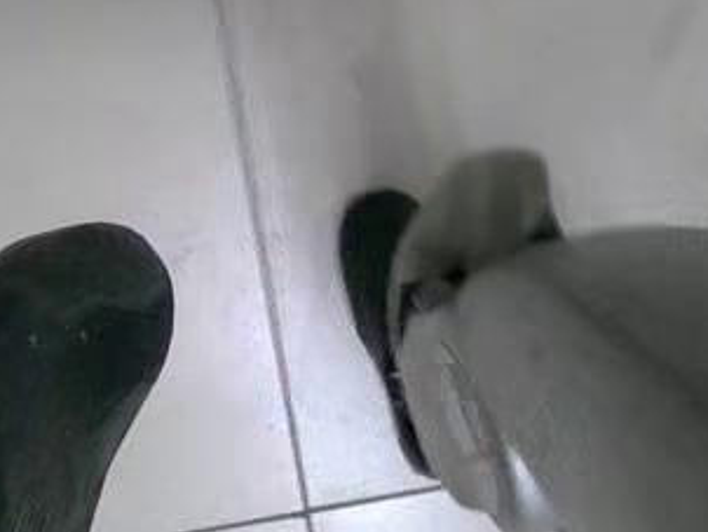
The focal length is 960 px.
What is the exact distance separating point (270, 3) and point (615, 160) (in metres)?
0.245

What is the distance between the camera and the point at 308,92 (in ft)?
1.989

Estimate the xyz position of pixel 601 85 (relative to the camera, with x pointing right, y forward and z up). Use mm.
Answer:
(162, 610, 119)

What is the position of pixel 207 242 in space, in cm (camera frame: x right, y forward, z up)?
(-9.4, 61.6, 1.6)

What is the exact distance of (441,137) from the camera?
2.001 ft

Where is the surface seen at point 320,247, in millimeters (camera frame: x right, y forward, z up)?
(-21, 618, 13)

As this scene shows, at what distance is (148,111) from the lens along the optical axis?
606mm

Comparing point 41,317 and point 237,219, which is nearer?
point 41,317

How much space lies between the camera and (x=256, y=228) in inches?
24.26

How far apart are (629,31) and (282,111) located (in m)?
0.232

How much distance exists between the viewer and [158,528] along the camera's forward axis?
0.628m

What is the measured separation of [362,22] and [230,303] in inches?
7.89

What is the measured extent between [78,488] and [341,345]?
0.543 meters

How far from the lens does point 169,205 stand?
2.013 ft

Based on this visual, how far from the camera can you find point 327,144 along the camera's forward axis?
0.610 metres

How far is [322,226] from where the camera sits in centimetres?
61.7

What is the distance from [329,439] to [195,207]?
17.4cm

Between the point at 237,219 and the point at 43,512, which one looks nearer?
the point at 43,512

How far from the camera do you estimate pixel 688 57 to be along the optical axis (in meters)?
0.612

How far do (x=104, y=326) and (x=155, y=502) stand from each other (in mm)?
572
